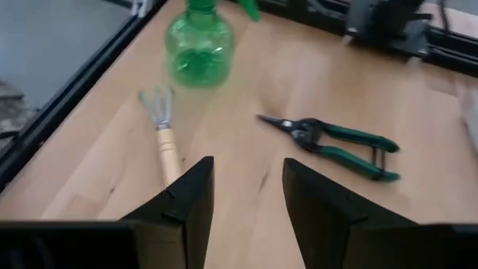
forward fingertip travel left to the bright green spray bottle at (199, 43):
21 cm
the wooden-handled mini rake at (164, 134) depth estimate:
28 cm
sideways offset of the wooden-handled mini rake at (164, 134) from fingertips:
left by 8 cm
gripper line to the bright green spray bottle at (199, 43), vertical (wrist cam):
up by 4 cm
sideways move to the bright green spray bottle at (199, 43):
left by 4 cm
